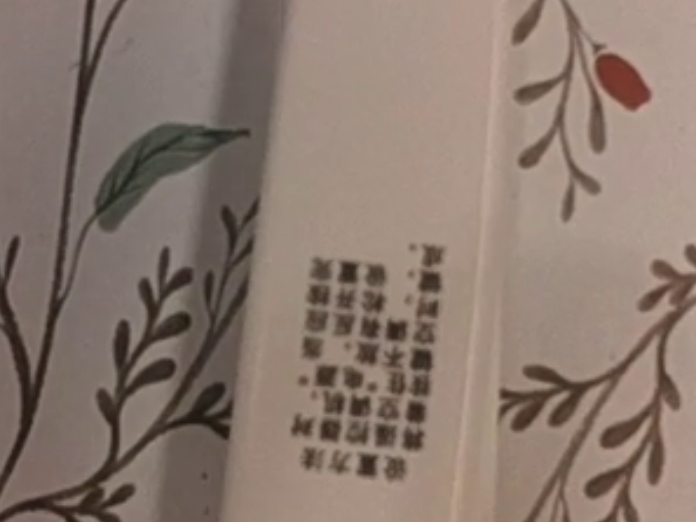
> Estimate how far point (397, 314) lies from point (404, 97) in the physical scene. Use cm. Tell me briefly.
The distance of point (404, 97) from point (397, 314) is about 2.6cm.
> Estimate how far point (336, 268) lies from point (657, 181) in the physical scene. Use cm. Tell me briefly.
The distance of point (657, 181) from point (336, 268) is about 5.9cm.
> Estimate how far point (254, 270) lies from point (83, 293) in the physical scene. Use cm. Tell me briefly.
The distance of point (83, 293) from point (254, 270) is about 4.2cm.
